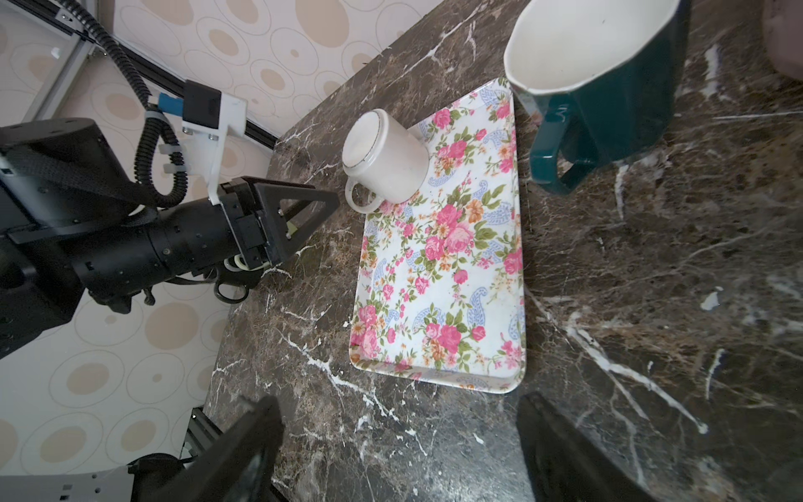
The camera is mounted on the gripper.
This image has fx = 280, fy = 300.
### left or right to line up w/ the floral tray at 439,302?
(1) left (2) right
2

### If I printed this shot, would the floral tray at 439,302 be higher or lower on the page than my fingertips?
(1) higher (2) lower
1

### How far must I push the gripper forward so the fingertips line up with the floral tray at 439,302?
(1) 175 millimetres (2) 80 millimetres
1

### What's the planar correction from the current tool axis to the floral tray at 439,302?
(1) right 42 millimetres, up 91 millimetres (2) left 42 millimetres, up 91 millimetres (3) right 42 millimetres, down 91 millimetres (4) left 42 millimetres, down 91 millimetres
3

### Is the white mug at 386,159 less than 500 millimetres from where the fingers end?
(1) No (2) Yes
2

